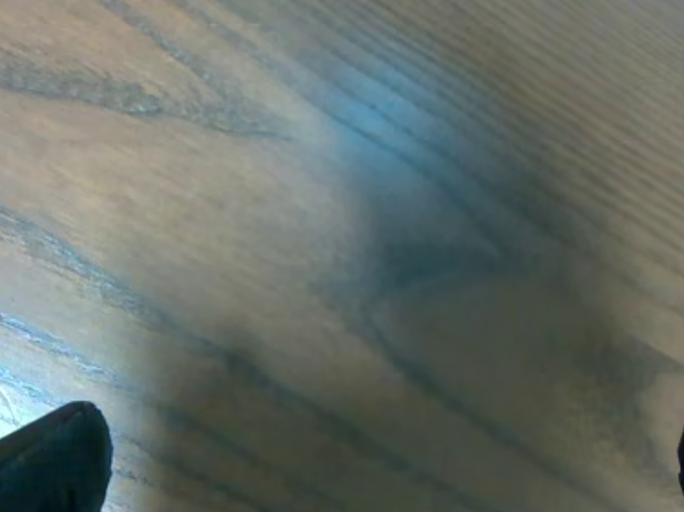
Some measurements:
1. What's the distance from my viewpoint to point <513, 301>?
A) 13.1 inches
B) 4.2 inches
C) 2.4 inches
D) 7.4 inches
D)
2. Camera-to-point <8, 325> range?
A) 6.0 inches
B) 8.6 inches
A)
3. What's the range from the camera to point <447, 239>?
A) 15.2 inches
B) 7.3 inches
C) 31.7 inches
B)
